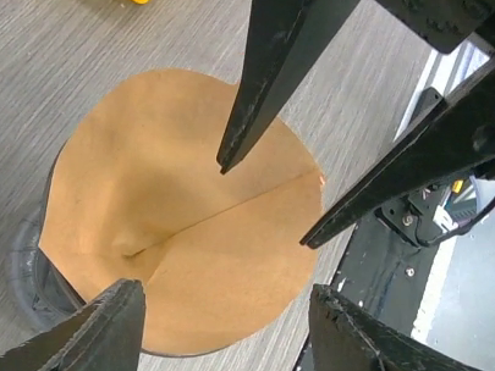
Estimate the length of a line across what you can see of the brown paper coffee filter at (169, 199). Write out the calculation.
Actual size ~ 9.9 cm
Edges: (80, 126), (291, 299)
Size in pixels = sqrt((291 - 80)**2 + (299 - 126)**2) = 273 px
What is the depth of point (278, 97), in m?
0.16
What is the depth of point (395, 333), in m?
0.10
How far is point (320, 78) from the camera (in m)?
0.49
